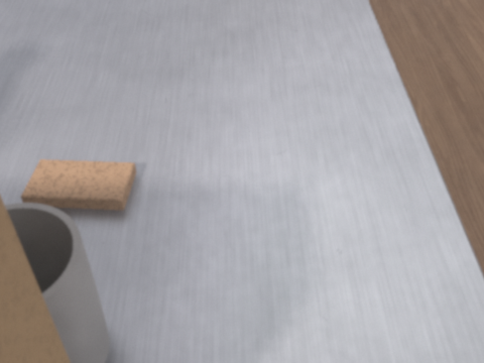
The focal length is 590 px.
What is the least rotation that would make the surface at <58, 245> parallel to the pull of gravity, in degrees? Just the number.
0
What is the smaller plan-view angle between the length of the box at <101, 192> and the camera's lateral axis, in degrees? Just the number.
5
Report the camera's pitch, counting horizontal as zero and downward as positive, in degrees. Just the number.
42
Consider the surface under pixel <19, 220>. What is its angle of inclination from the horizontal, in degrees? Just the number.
90
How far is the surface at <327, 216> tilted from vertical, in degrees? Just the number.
90
